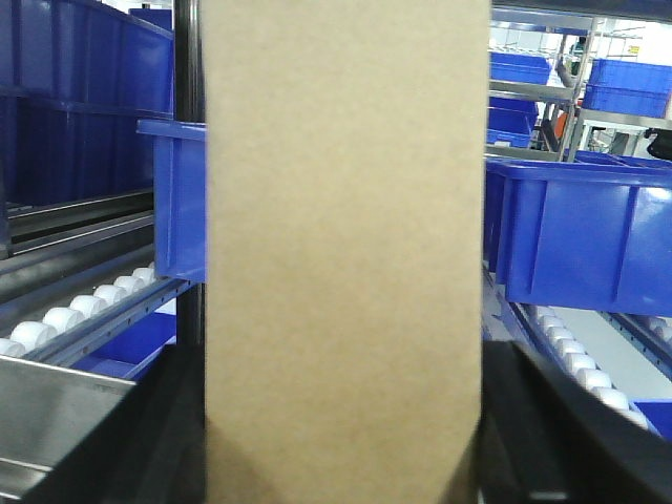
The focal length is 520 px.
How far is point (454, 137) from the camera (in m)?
0.08
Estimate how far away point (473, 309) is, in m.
0.09
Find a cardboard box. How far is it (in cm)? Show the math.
Location: (344, 243)
Edge pixels: (208, 252), (481, 252)
Size in pixels = 481 − 208 = 273 px
Physical size ≈ 4.5 cm
Depth = focal length × physical size ÷ size in pixels = 520 × 4.5 ÷ 273 = 8.6 cm
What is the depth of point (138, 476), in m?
0.07
